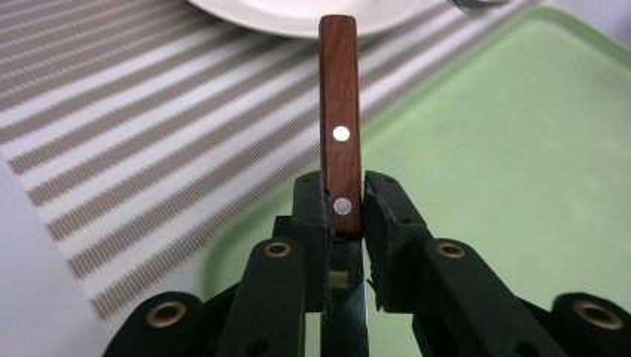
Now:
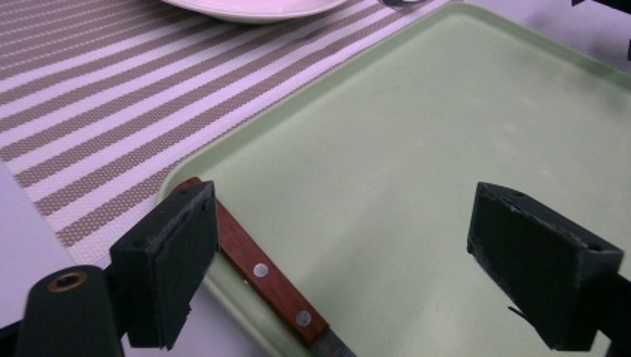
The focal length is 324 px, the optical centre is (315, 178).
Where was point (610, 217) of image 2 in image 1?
out of view
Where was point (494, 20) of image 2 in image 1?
[580, 29]
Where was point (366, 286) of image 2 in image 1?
out of view
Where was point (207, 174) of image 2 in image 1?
[249, 240]
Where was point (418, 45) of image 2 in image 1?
[489, 63]
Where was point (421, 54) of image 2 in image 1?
[492, 76]
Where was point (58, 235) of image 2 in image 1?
[87, 312]
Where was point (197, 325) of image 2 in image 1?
out of view
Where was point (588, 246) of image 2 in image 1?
on the gripper
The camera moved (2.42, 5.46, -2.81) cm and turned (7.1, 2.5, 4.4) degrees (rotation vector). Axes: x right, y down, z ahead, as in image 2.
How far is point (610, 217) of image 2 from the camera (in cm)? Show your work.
Match in image 1: out of view, so can't triangulate
Depth by eye ≈ 20.4 cm
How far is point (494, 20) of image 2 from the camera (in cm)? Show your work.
Match in image 1: (580, 29)
Lens distortion: small
With the camera's turn undone = (580, 29) rotated by (-7.1, -2.5, -4.4) degrees = (535, 62)
Parallax in y = 62 - 20 = 42 px
Pixels from centre = 62 - 178 = -116 px
Depth = (focal length × move down - pixels from centre × move ahead) / parallax = (324 × 5.46 - (-116) × (-2.81)) / 42 = (1769.04 - 325.96) / 42 = 1443.08 / 42 = 34.4 cm
